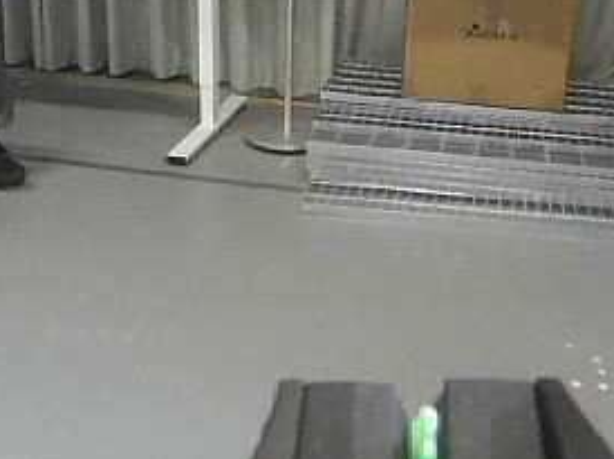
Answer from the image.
Checking the point at (471, 130) against the point at (568, 328), the one with less depth is the point at (568, 328).
From where the picture was taken, the point at (422, 298) is about 250 cm away.
The z-distance from the camera to the point at (310, 3) is 370 cm.
